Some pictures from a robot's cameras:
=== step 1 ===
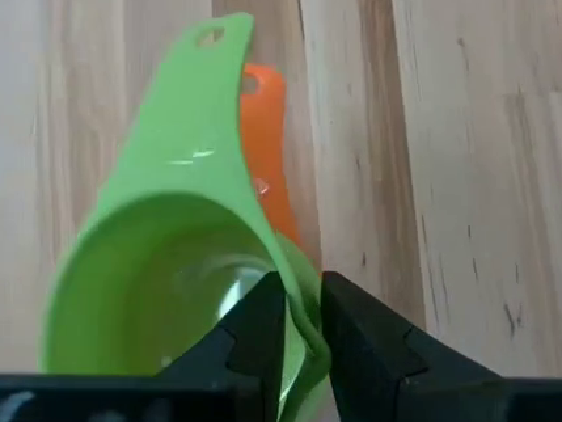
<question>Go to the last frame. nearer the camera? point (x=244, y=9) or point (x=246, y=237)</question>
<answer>point (x=246, y=237)</answer>
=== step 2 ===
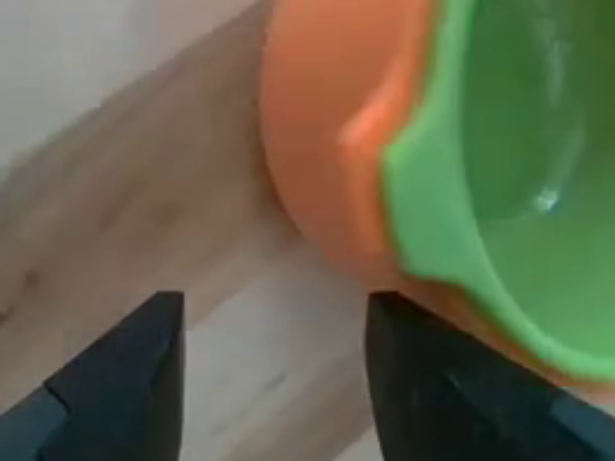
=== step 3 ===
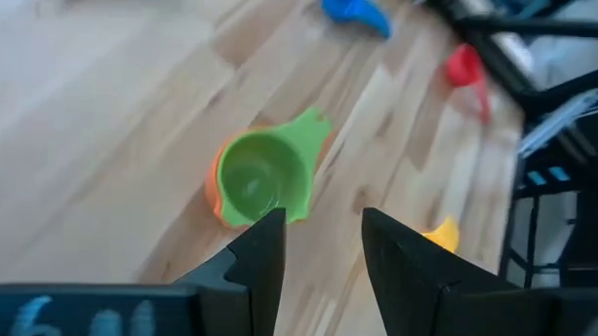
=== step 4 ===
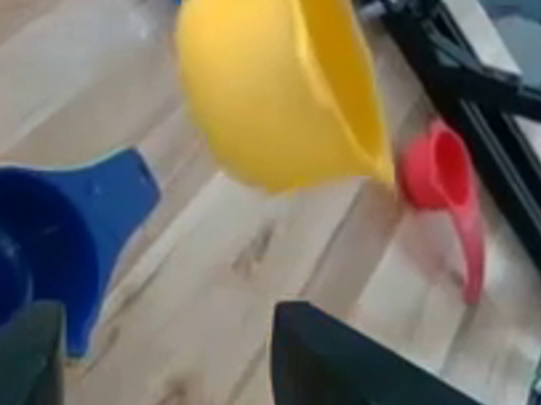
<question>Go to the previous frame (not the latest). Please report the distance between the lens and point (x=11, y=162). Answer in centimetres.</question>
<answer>22.1 cm</answer>
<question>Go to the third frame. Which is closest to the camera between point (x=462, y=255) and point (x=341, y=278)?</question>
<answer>point (x=341, y=278)</answer>
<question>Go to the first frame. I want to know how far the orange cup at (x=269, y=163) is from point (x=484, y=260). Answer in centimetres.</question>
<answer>10.7 cm</answer>
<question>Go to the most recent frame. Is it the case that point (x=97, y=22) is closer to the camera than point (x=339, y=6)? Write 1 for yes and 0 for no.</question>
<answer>0</answer>
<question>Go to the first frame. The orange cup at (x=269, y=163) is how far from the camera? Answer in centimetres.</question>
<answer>19.5 cm</answer>
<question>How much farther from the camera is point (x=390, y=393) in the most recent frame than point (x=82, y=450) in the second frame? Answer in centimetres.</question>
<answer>2.2 cm</answer>
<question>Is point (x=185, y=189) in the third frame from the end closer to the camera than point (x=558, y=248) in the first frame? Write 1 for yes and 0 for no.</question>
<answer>1</answer>
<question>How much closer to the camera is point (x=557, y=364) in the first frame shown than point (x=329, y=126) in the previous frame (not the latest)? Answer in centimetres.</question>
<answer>18.3 cm</answer>
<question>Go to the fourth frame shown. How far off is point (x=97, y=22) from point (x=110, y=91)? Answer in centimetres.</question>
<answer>4.2 cm</answer>
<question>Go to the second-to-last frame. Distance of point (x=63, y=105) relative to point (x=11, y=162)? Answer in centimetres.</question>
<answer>5.4 cm</answer>
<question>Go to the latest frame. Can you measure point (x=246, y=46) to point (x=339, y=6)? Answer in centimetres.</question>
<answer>5.6 cm</answer>
